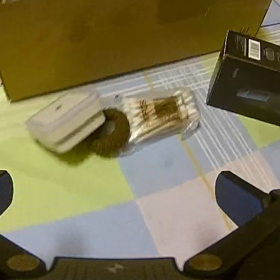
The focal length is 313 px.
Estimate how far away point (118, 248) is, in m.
0.244
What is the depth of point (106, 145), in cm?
28.7
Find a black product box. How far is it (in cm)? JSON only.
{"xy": [269, 83], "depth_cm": 28.8}
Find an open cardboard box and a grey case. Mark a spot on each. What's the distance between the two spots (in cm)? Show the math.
Open cardboard box: at (123, 29), depth ≈ 30.3 cm
Grey case: at (67, 121), depth ≈ 25.8 cm
Difference in the image plane ≈ 10.0 cm
Depth difference = 30.3 − 25.8 = 4.5 cm
Distance = √(difference in the image plane² + depth difference²) = √(10.0² + 4.5²) = 11.0 cm
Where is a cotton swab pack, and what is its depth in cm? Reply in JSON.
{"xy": [161, 113], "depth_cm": 30.9}
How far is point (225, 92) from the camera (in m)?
0.318
